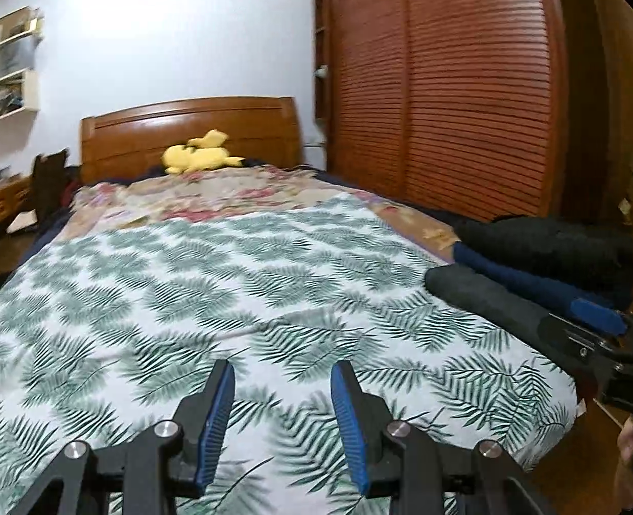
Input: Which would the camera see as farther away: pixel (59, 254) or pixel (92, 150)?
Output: Pixel (92, 150).
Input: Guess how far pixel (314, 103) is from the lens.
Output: 214.3 centimetres.
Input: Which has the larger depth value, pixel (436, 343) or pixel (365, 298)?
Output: Pixel (365, 298).
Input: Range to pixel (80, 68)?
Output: 134.0 centimetres.
